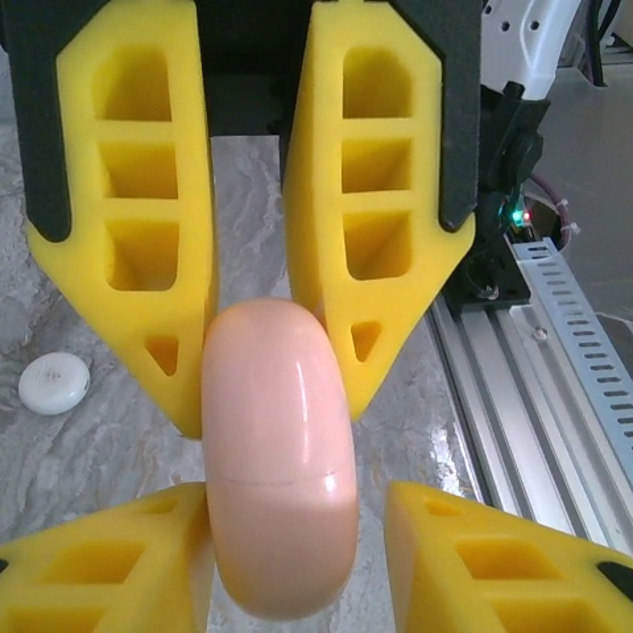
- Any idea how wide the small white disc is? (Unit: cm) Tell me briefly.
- From the image, the width of the small white disc is estimated at 5.0 cm.
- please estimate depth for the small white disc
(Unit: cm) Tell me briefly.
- The small white disc sits 37.2 cm from the camera.
